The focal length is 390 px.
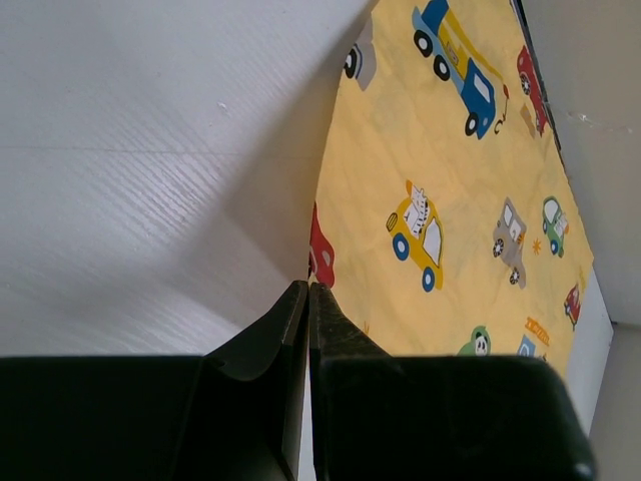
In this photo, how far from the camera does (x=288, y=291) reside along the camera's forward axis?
131mm

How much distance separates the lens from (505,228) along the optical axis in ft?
1.22

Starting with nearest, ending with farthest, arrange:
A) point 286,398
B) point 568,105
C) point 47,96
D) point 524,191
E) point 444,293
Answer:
point 286,398 < point 47,96 < point 444,293 < point 524,191 < point 568,105

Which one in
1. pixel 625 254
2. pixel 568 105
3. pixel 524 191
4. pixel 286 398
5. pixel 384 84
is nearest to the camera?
pixel 286 398

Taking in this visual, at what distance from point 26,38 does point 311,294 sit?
124 mm

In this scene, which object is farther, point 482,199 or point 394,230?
point 482,199

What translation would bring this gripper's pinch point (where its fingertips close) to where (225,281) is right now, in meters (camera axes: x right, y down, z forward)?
(-0.040, 0.000, 0.034)

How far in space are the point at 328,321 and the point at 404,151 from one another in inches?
7.27

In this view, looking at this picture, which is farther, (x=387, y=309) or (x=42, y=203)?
(x=387, y=309)

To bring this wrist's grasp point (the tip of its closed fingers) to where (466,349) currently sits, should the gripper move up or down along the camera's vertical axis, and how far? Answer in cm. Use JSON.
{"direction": "down", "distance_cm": 7.2}

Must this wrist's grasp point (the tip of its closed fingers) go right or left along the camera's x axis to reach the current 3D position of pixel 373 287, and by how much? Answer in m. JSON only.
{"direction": "right", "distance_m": 0.037}

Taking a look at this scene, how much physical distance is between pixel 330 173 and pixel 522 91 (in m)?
0.28

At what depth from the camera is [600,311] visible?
0.70 meters

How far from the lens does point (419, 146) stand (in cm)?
26.9

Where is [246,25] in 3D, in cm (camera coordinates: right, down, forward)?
(-3.5, -10.1, 17.8)

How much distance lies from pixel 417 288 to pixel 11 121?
23.7 cm

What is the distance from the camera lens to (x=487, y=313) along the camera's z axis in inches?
14.13

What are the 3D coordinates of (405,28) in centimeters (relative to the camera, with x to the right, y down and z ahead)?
(5.3, -14.1, 25.1)

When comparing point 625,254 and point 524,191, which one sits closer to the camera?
point 524,191

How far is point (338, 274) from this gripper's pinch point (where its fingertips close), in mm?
73

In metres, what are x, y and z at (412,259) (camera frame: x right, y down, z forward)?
(0.061, 0.009, 0.272)

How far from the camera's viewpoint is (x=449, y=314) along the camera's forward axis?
31.2 cm

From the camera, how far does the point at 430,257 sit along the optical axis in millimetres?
287

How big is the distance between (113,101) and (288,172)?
0.278 feet

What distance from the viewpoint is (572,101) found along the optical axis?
478 millimetres

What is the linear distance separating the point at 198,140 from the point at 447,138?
7.67 inches

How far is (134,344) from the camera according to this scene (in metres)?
0.16
